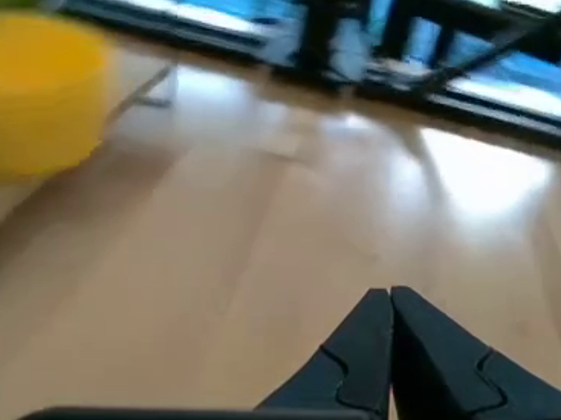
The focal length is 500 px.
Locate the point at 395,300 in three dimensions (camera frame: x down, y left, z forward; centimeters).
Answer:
(1.7, -2.2, 9.4)

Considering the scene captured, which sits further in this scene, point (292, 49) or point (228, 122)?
point (292, 49)

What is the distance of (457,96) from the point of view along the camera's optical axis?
0.641 meters

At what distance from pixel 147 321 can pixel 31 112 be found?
13.5 centimetres

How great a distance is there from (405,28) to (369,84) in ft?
1.467

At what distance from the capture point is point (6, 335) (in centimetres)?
27.8

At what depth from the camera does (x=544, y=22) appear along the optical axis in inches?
21.99

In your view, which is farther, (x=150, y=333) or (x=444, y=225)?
(x=444, y=225)

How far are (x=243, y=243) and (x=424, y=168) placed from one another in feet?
0.780

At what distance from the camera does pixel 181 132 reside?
0.482 m

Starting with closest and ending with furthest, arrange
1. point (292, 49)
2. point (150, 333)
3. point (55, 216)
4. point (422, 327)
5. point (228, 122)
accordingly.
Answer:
point (422, 327) < point (150, 333) < point (55, 216) < point (228, 122) < point (292, 49)

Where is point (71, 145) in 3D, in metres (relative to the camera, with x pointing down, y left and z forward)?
(-0.040, 0.131, 0.328)

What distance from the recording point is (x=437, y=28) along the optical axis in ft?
3.251

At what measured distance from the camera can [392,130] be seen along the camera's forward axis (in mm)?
572

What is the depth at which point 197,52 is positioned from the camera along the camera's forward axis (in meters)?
0.645

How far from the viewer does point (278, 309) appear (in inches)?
12.72

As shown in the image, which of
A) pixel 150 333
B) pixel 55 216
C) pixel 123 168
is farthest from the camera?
pixel 123 168

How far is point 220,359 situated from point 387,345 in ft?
0.739

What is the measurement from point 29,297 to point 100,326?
4.6cm

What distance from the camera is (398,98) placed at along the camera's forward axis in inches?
24.71

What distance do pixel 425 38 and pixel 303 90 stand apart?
0.506 m

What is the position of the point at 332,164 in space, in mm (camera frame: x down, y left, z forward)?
(-45, -52, 487)
